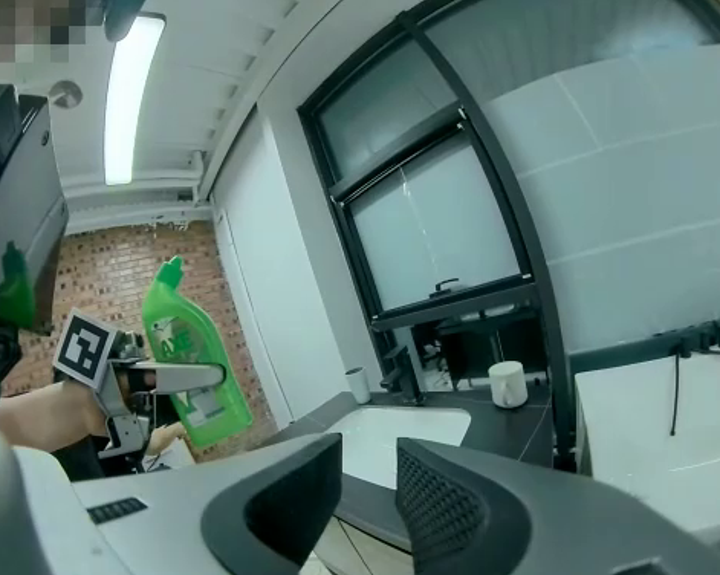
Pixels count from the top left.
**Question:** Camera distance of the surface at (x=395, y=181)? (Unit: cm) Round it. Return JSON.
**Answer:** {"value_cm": 122}

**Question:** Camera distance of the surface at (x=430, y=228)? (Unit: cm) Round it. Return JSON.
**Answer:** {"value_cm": 114}

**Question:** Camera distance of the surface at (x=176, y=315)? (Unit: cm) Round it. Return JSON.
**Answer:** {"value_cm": 23}

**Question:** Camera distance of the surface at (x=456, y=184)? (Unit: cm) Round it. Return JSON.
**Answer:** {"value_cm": 102}

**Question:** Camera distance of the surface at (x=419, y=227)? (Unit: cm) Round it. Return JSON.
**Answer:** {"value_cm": 117}

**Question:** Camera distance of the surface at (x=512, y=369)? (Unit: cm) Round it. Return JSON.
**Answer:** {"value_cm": 44}

